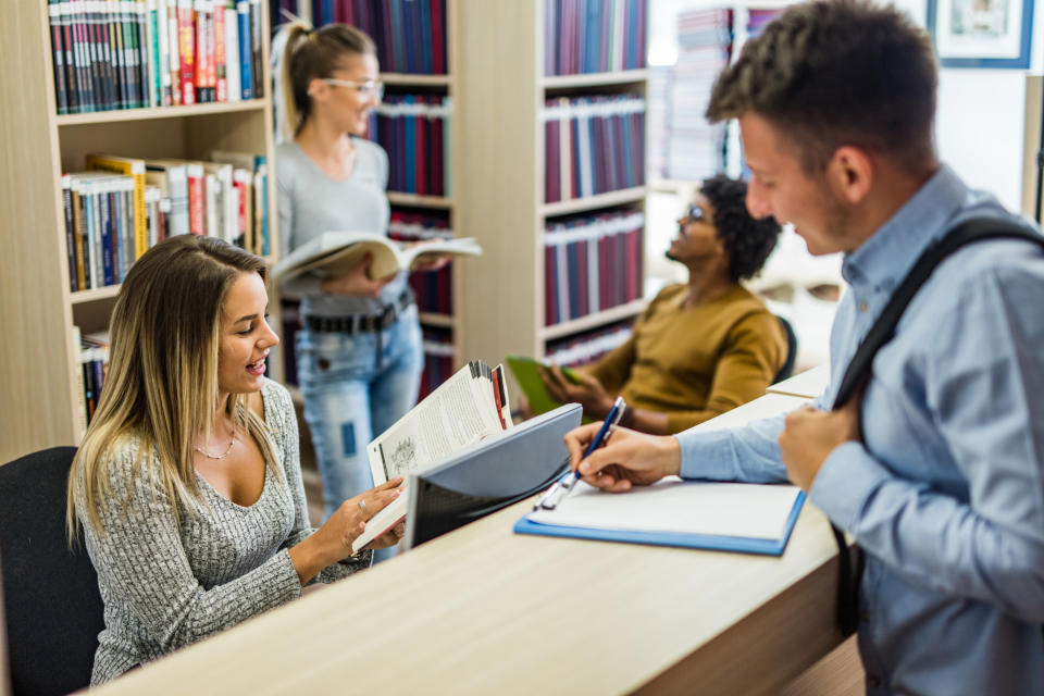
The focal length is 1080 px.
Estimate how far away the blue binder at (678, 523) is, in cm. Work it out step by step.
Endpoints: (521, 518), (789, 541)
Physical span ≈ 30.7 cm
Span in pixels = √((789 - 521)² + (541 - 518)²) = 269 px
Depth = focal length · physical span / span in pixels = 1080 · 30.7 / 269 = 123.3 cm
